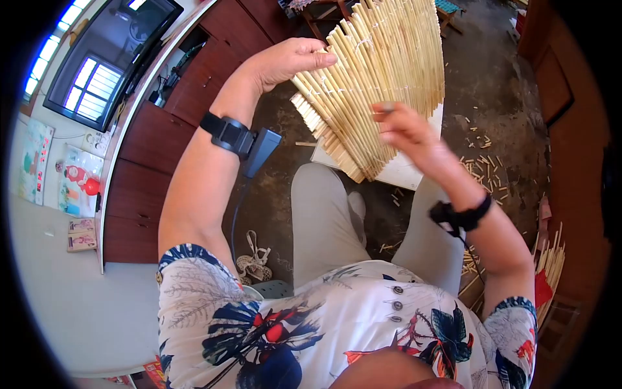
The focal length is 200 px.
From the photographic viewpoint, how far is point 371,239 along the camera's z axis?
32.24 inches

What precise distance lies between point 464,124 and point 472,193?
822 mm

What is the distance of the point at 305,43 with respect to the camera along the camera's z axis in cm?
19.8

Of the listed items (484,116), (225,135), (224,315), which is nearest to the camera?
(224,315)

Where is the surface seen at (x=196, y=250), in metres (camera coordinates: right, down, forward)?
(-0.132, 0.067, 0.192)

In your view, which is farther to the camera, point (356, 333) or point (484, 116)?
point (484, 116)

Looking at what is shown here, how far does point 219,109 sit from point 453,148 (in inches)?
36.80

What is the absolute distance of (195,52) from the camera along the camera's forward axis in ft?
2.844

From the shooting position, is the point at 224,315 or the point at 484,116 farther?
the point at 484,116

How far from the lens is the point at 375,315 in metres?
0.196

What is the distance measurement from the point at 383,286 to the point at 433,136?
20.6 centimetres

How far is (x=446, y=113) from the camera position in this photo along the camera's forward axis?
776 mm

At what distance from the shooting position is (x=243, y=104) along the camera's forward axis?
205 mm

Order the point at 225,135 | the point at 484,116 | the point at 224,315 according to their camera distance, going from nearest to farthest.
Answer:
the point at 224,315 → the point at 225,135 → the point at 484,116

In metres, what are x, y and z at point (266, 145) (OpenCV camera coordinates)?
(-0.058, -0.059, 0.242)

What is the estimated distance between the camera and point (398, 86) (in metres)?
0.365

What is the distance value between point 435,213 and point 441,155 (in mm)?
117

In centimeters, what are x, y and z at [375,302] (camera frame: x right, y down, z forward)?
(7.9, 13.7, 21.2)

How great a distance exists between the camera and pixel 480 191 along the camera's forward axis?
19.7 cm

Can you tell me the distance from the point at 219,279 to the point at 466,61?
4.619 ft

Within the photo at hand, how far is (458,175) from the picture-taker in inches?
8.10

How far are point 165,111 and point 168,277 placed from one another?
96.6 centimetres
